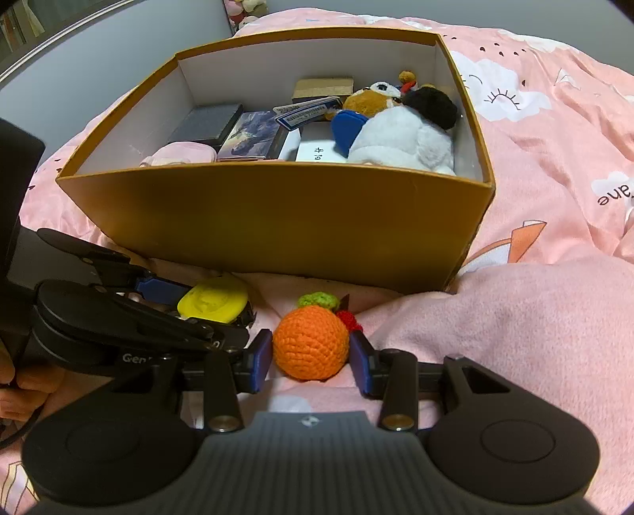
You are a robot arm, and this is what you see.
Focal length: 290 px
Operator: How far are the surface at (x=311, y=494) and the surface at (x=86, y=231) from each other? Use mm.
Robot: 309 mm
Operator: How far are the surface at (x=181, y=487) and the surface at (x=499, y=237) from each other? Use mm.
Robot: 208 mm
Operator: How far are the surface at (x=359, y=113) and the surface at (x=521, y=78) from each other? Use mm.
Robot: 335 mm
Operator: The surface at (x=181, y=487) and the surface at (x=499, y=237): how much farther off is the second one? Use mm.
Robot: 133 mm
Operator: Can you tell if the surface at (x=311, y=494) is more than 16 mm away from the camera? Answer yes or no.
Robot: yes
Operator: the depth at the surface at (x=86, y=231)? Use mm.
Robot: 238 mm
Operator: Farther one, the surface at (x=359, y=113) or the surface at (x=521, y=78)?
Robot: the surface at (x=521, y=78)
